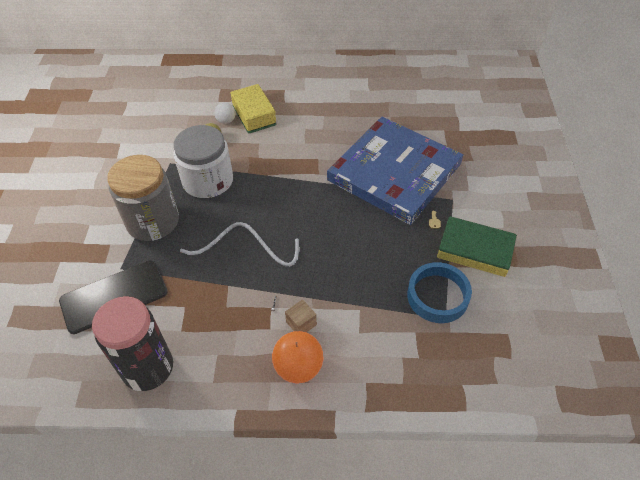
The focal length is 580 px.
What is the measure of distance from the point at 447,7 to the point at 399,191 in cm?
45.4

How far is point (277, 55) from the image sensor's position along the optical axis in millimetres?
1243

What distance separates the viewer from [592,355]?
0.817 metres

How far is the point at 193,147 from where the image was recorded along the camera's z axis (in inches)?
37.01

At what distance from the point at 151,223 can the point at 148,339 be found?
9.98 inches

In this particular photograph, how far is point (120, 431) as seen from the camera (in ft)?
2.526

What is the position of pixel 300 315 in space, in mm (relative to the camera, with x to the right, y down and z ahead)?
(-28, 107, 823)

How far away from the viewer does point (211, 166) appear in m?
0.941

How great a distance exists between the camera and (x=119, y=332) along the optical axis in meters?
0.691

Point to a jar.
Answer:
(133, 343)

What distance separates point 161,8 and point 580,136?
5.531 feet

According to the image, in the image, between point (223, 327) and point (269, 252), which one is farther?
point (269, 252)

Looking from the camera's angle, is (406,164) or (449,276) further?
(406,164)

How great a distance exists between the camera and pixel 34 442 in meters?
1.543

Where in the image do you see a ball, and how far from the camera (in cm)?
(224,113), 108.4 cm

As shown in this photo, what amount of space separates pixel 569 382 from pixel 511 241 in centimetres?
22.7

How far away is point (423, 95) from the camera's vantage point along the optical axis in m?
1.159

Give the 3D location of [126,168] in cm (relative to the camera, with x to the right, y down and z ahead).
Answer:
(-29.4, -10.9, 88.1)
